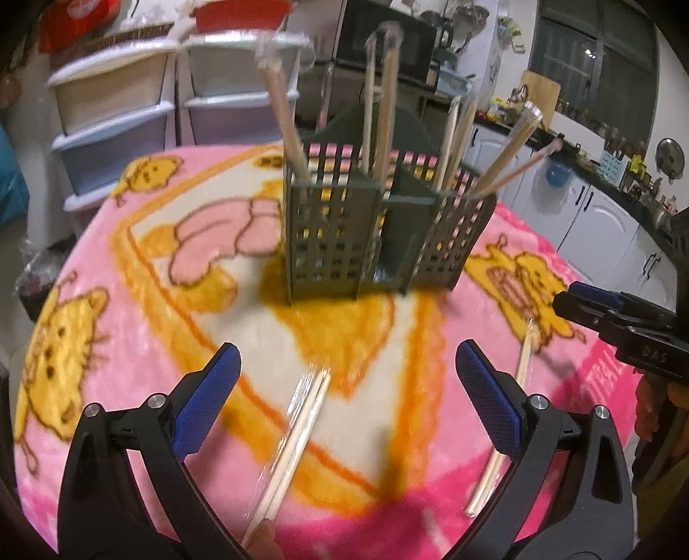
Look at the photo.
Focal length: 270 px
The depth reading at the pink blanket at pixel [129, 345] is 15.9 centimeters.
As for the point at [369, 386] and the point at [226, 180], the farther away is the point at [226, 180].
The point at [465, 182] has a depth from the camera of 23.4 centimeters.
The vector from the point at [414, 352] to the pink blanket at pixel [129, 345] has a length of 23.6 centimeters.
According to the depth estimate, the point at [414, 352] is 20.5 centimeters from the camera.
